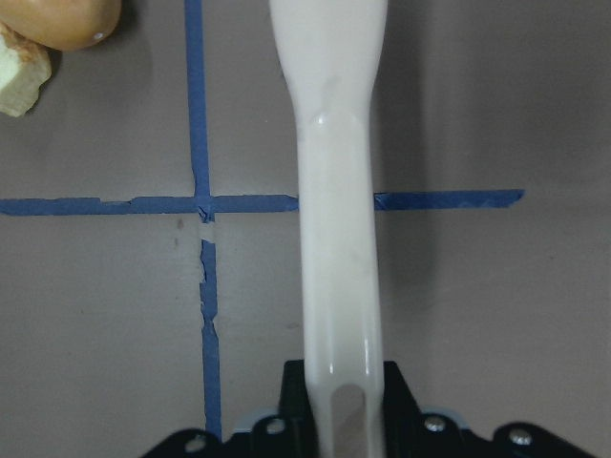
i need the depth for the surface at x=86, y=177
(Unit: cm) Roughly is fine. 26 cm
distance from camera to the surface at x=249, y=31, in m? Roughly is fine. 0.25 m
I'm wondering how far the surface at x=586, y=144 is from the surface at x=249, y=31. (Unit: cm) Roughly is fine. 20 cm
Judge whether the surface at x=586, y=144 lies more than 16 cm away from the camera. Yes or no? yes
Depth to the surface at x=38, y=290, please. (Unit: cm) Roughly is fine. 26 cm
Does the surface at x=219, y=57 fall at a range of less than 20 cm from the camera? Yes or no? no
